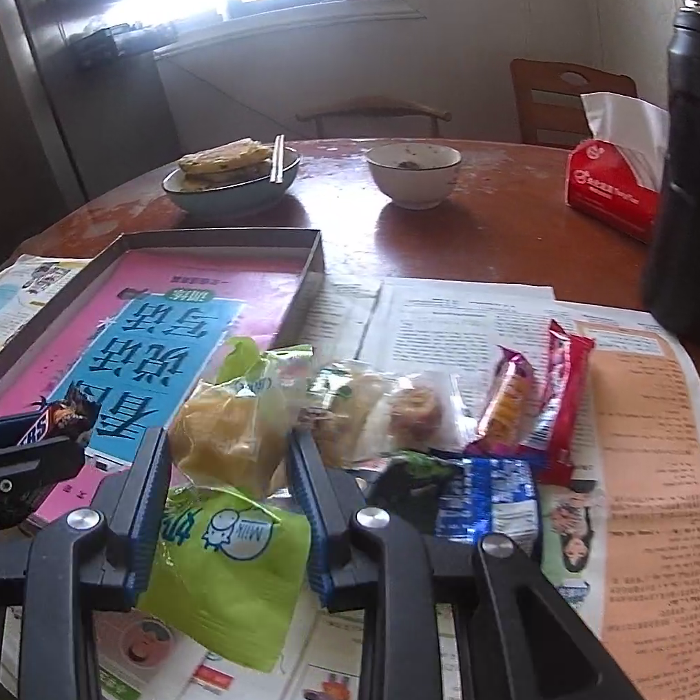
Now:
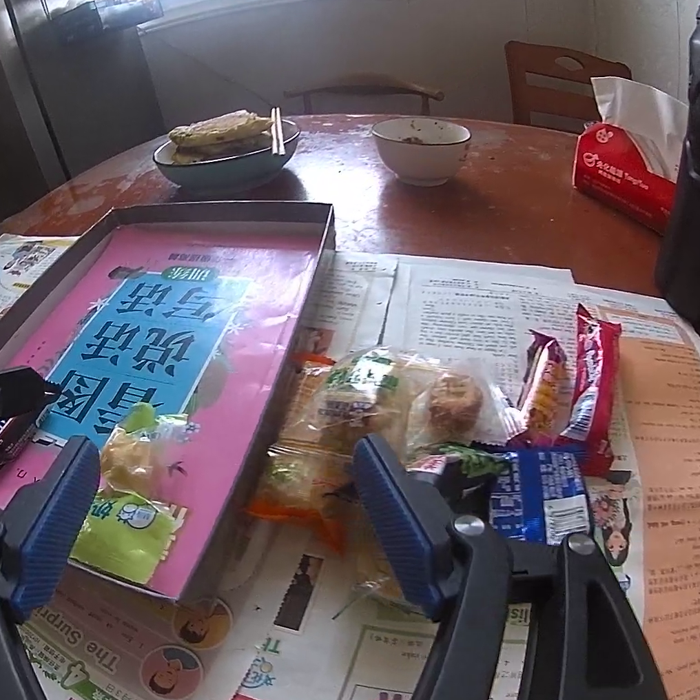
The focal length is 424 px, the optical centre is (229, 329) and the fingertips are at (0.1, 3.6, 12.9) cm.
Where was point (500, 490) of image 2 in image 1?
[450, 493]
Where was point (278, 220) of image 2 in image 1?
[271, 245]
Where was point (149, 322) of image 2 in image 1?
[150, 339]
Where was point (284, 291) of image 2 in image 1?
[272, 311]
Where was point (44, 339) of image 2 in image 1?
[56, 352]
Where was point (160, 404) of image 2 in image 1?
[154, 411]
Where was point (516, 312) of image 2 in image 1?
[491, 329]
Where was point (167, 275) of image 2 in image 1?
[169, 296]
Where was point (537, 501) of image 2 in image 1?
[486, 504]
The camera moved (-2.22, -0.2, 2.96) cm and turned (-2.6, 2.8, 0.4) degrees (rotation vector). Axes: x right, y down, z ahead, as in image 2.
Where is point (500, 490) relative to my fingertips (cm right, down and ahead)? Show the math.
Same point in image 1: (450, 493)
Lens distortion: too large to triangulate
Depth ≈ 14.7 cm
Right of the camera ≈ 11.8 cm
Down from the camera ≈ 7.0 cm
From the fingertips = (right, down, depth) - fingertips = (11.8, 7.0, 14.7) - (0.1, 3.6, 12.9) = (11.7, 3.4, 1.8) cm
Is that point where the fingertips would close? no
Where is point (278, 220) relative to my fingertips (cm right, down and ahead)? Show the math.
Same point in image 1: (271, 245)
Lens distortion: small
With the camera's turn undone = (271, 245) rotated by (2.6, -2.8, -0.4) degrees = (250, 225)
Parallax in x = 250 - 278 = -28 px
Pixels from centre = 250 - 229 = 21 px
Depth = (focal length * move right - pixels from centre * move ahead) / parallax = (424 * (-2.22) - 21 * 2.96) / (-28) = (-941.28 - 62.16) / (-28) = -1003.44 / (-28) = 35.8 cm
Right of the camera ≈ 4.3 cm
Down from the camera ≈ -9.4 cm
From the fingertips = (right, down, depth) - fingertips = (4.3, -9.4, 35.8) - (0.1, 3.6, 12.9) = (4.2, -13.0, 22.9) cm
Is that point where the fingertips would close? no
